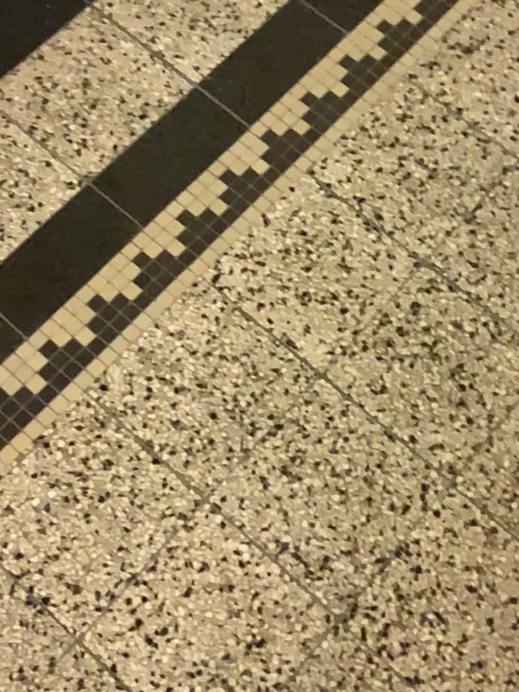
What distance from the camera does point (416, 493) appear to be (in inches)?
50.2

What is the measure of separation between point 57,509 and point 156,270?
315mm

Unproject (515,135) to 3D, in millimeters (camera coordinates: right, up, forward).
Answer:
(342, 282, 1442)

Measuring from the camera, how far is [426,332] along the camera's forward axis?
1.35 meters

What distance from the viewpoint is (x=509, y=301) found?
53.3 inches

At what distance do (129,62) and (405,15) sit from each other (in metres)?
0.39

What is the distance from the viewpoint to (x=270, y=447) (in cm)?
130

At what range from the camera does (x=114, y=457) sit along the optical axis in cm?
131

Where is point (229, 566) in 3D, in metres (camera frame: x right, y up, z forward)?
(-0.03, -0.25, 1.26)

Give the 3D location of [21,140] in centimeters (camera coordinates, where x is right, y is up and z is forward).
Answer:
(-32, 27, 146)

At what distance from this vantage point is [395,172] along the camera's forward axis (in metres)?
1.43

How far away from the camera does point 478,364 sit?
4.36 ft

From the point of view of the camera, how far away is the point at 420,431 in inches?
51.3

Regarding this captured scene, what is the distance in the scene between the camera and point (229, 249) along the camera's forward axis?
54.9 inches
